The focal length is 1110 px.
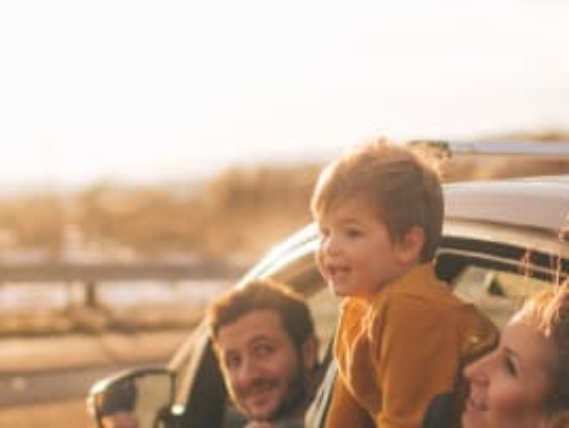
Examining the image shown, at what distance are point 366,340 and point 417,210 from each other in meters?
0.34

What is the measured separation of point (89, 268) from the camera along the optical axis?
54.6 ft

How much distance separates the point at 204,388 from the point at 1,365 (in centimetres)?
909

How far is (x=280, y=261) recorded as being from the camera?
11.1 feet

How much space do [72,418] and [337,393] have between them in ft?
25.7

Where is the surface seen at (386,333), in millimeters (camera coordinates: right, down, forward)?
(218, 256, 2360)

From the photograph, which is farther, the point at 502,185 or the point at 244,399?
the point at 244,399

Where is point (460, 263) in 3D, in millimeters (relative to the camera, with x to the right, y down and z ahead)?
(467, 132, 2931)

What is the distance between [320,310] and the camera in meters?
10.1

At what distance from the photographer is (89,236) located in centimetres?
3651

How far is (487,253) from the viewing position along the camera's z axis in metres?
2.39

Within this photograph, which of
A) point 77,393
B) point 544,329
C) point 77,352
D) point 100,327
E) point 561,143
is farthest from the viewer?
point 100,327

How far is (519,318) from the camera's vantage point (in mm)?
2062

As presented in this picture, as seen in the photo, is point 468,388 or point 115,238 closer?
point 468,388

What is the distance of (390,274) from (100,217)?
3506cm

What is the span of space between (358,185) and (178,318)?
13922 millimetres

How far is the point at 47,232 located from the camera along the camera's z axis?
34501 mm

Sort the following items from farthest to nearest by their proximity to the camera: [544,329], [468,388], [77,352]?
[77,352], [468,388], [544,329]

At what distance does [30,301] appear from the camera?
1775cm

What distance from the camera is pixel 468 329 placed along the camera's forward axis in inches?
94.3

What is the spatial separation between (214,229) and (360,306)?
1289 inches

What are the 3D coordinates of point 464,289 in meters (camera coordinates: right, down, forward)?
(0.67, 0.28, 4.12)

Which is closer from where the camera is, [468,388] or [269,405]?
[468,388]
